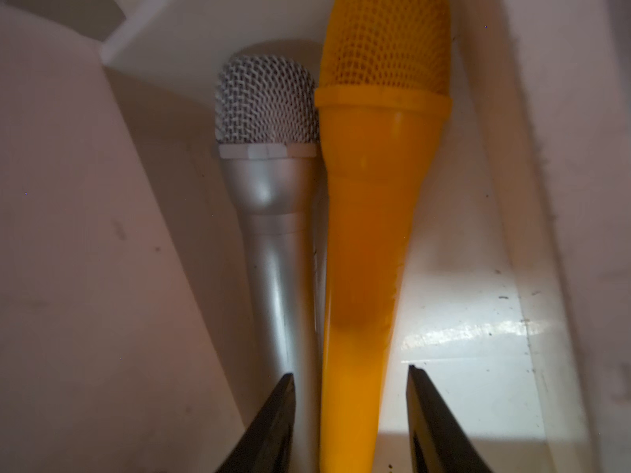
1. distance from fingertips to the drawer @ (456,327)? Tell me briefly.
7.6 cm away.
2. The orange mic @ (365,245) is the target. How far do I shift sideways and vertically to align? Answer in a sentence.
Slide 0.5 cm right and 3.6 cm up.
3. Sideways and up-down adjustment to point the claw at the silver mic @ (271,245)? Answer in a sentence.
Shift 3.8 cm left and 3.0 cm up.
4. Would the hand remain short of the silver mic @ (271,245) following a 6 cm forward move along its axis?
No.
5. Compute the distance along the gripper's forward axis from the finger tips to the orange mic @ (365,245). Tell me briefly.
Something like 3.3 cm.
